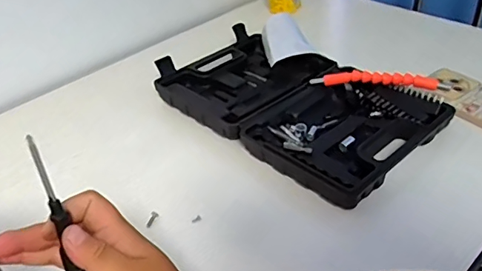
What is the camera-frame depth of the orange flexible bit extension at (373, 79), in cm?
60.3
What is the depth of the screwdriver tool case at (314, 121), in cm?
62.9
